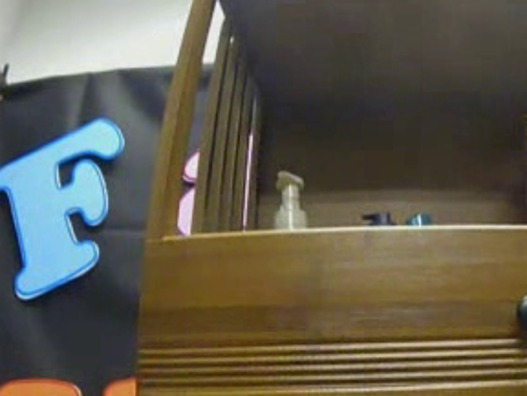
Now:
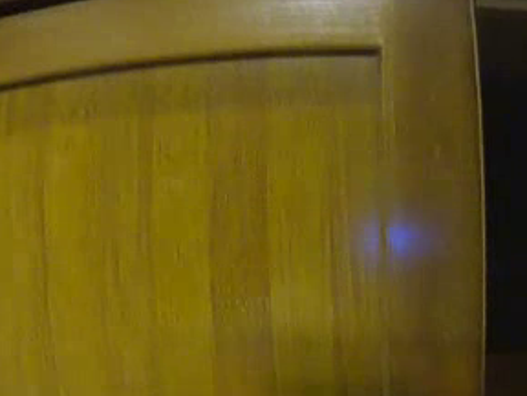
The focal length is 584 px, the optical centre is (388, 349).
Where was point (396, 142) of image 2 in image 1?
out of view
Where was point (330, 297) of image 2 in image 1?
out of view
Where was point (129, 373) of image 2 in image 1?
out of view
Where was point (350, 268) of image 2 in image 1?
out of view
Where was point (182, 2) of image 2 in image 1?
out of view
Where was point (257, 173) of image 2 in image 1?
out of view
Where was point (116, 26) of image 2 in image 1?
out of view
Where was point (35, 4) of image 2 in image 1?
out of view
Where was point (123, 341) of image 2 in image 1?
out of view
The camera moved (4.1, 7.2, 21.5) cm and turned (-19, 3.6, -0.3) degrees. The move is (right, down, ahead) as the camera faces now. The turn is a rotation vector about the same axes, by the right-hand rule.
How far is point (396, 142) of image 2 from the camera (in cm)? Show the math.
In image 1: out of view, so can't triangulate
Depth by eye: about 17.0 cm
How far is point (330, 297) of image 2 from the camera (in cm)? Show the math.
In image 1: out of view, so can't triangulate
Depth by eye: about 18.0 cm
